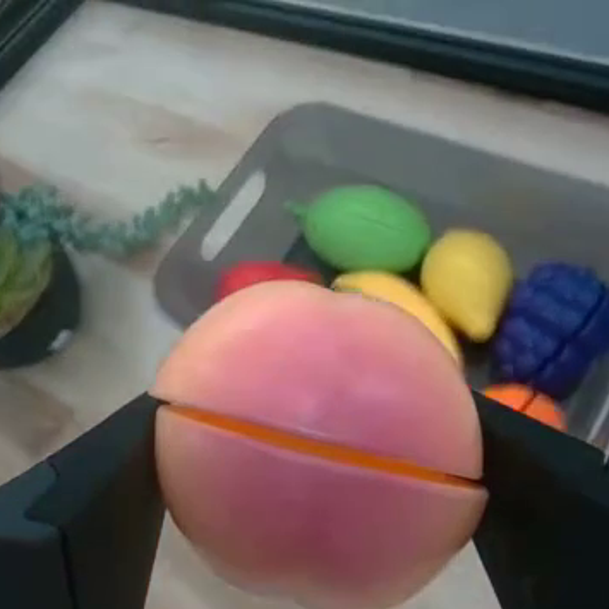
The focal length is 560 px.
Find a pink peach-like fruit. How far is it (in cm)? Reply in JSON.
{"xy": [318, 429], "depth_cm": 7.7}
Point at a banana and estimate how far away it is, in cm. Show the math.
Location: (391, 283)
Edges: (350, 273), (453, 335)
Span in the image = √((453 - 350)² + (335 - 273)²) = 120 px
Actual span ≈ 6.1 cm
Distance from the camera = focal length · actual span / span in the image = 560 · 6.1 / 120 = 28.5 cm
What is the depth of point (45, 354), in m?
0.342
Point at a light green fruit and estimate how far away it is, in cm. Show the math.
Location: (364, 225)
Edges: (302, 226), (429, 230)
Span in the image = √((429 - 302)² + (230 - 226)²) = 127 px
Actual span ≈ 6.7 cm
Distance from the camera = focal length · actual span / span in the image = 560 · 6.7 / 127 = 29.5 cm
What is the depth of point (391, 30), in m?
0.399
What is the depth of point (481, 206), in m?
0.276
